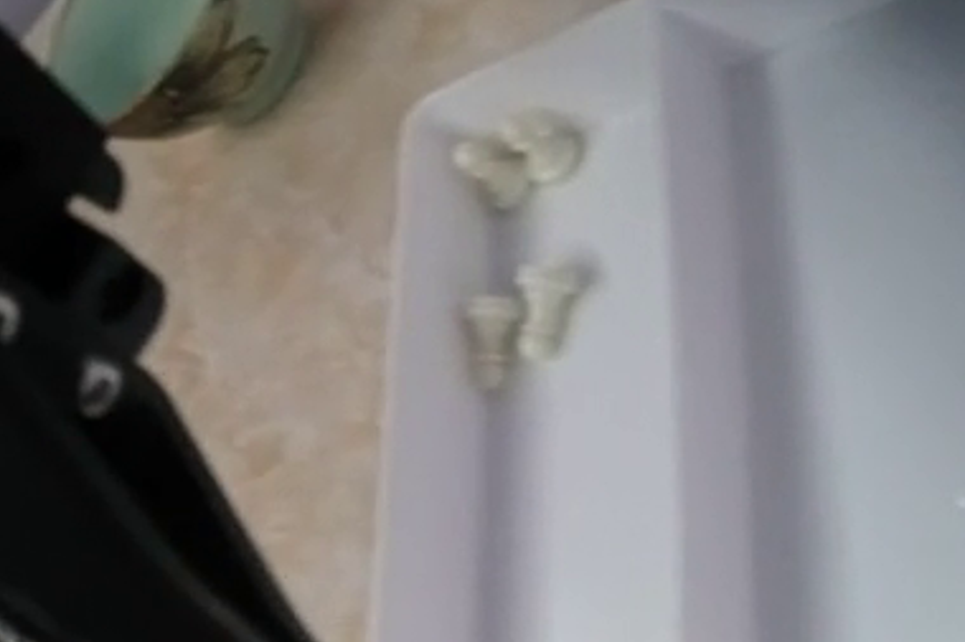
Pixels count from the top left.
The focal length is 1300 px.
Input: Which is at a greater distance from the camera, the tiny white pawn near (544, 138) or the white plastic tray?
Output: the tiny white pawn
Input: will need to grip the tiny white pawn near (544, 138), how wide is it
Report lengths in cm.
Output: approx. 1.8 centimetres
